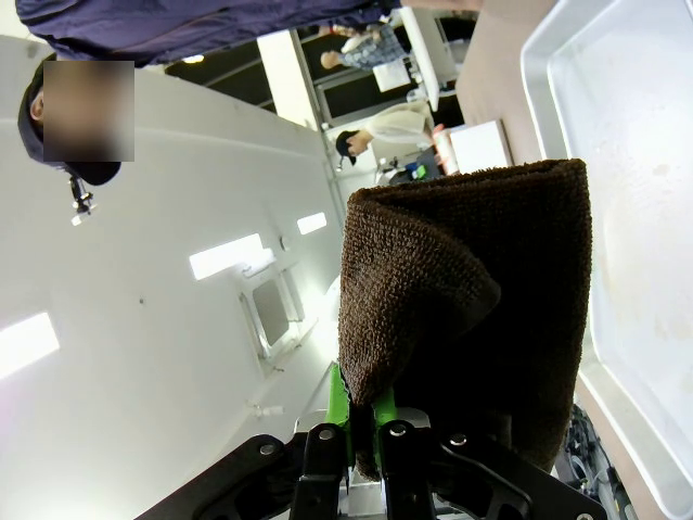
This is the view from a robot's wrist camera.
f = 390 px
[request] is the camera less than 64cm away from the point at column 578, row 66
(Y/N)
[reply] Y
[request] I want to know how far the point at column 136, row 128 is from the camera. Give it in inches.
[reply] 92.2in
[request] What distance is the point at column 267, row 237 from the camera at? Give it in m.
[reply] 3.805m
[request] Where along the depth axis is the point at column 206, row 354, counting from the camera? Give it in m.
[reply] 2.500m
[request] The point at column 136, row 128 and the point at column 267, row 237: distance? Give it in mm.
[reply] 1745mm
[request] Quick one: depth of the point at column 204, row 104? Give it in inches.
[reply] 128.6in
